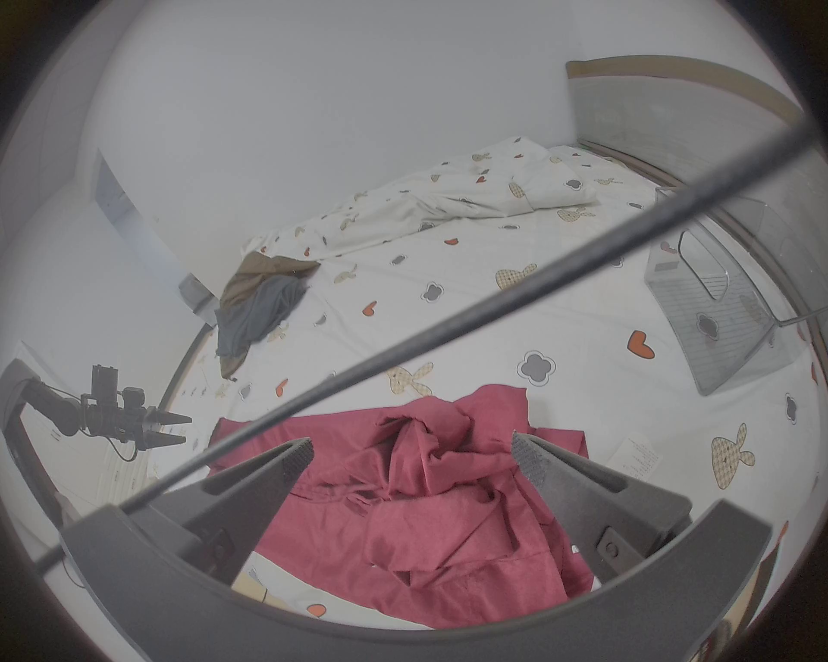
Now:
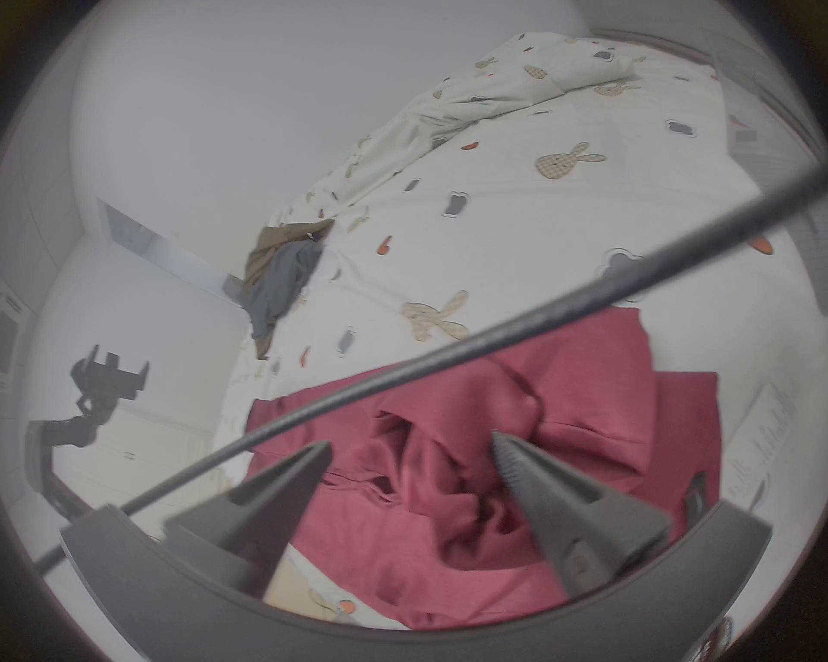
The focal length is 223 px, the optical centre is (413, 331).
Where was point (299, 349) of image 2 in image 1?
[275, 379]
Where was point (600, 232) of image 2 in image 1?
[526, 338]
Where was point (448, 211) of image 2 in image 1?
[426, 295]
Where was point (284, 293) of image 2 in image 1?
[263, 322]
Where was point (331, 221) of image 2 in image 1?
[317, 264]
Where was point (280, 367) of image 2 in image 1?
[250, 392]
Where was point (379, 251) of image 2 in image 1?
[365, 312]
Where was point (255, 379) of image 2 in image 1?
[217, 397]
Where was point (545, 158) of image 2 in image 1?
[503, 272]
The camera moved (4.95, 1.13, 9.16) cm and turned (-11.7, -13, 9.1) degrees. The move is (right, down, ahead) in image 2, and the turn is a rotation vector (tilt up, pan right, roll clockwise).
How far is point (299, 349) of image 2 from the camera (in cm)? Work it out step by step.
In image 1: (275, 379)
Lens distortion: too large to triangulate
Estimated depth ≈ 43.6 cm
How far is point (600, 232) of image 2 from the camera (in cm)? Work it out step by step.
In image 1: (526, 338)
Lens distortion: too large to triangulate
Estimated depth ≈ 14.8 cm
